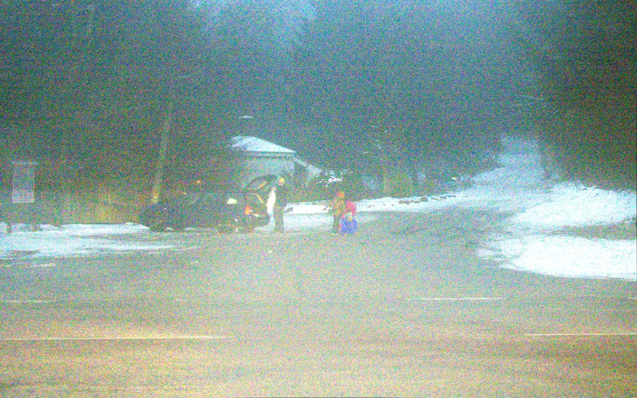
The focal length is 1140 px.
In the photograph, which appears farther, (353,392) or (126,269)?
(126,269)

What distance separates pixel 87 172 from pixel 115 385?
28.7m

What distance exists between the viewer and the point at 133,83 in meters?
42.9

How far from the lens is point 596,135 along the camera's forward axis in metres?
35.2

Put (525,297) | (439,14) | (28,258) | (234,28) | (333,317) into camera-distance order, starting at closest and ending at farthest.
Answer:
(333,317) < (525,297) < (28,258) < (234,28) < (439,14)

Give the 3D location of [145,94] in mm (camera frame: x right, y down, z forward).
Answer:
(-6500, -3820, 43238)

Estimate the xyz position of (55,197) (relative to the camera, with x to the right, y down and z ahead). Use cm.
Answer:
(-831, 9, 3619)

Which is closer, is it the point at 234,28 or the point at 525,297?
the point at 525,297

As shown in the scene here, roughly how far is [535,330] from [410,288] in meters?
5.13

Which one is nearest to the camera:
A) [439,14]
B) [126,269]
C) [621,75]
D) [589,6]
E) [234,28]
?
[126,269]

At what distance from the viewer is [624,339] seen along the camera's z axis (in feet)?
36.1

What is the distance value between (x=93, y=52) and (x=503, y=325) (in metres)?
27.4

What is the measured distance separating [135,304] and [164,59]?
3242 cm

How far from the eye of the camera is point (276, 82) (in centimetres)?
4105

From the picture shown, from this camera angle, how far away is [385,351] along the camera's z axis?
1030 centimetres

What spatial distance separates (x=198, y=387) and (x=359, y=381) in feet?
4.17

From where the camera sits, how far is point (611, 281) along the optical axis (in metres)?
19.0

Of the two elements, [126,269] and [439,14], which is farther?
[439,14]

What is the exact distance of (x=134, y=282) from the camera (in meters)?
17.6

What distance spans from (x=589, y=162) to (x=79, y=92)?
1680 cm

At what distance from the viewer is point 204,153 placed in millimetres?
42597

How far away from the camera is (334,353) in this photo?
33.2 ft

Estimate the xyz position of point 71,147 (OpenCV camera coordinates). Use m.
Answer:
(-8.16, -1.58, 37.92)
